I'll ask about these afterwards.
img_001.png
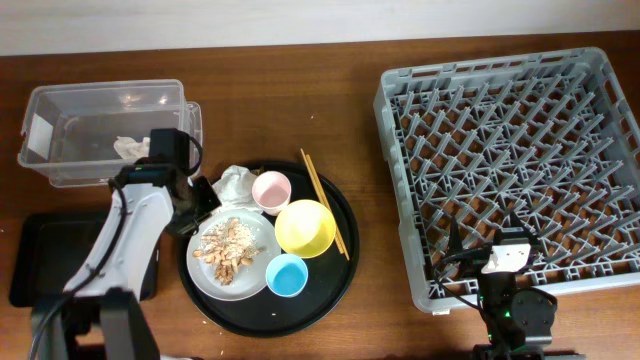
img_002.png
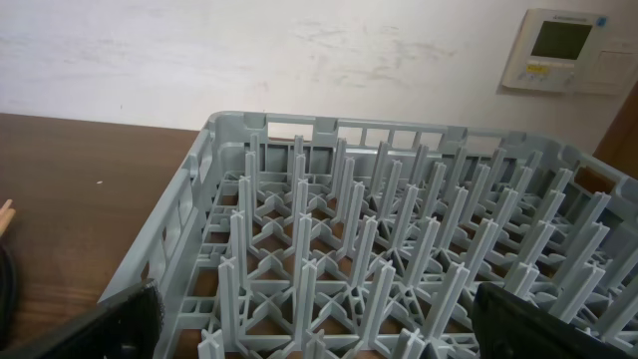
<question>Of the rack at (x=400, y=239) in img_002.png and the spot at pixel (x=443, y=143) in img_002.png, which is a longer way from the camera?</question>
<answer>spot at pixel (x=443, y=143) in img_002.png</answer>
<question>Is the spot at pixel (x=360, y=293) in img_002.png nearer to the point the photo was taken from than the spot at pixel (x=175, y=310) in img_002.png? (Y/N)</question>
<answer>N</answer>
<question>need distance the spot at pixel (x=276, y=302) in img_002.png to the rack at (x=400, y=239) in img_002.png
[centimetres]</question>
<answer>15</answer>
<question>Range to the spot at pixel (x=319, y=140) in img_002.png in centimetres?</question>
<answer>46</answer>
